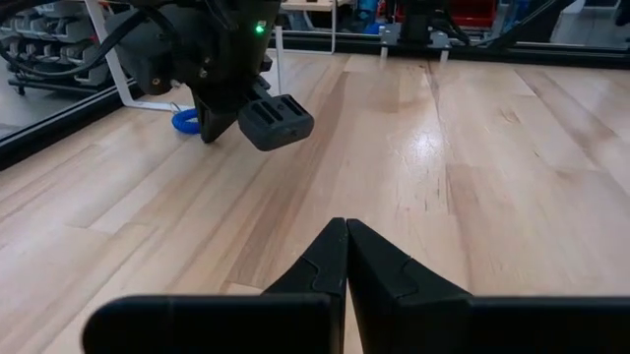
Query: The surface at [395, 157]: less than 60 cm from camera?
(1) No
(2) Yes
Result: 2
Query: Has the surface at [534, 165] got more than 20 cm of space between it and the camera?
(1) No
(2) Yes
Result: 2
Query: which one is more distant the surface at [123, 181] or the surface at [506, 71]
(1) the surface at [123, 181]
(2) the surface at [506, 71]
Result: 2
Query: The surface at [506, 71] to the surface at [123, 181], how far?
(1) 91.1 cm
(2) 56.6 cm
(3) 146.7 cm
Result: 2
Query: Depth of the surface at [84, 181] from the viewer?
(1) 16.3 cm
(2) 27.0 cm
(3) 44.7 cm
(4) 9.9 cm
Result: 2
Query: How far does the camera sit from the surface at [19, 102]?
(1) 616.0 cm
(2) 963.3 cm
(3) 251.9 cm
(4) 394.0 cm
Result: 3
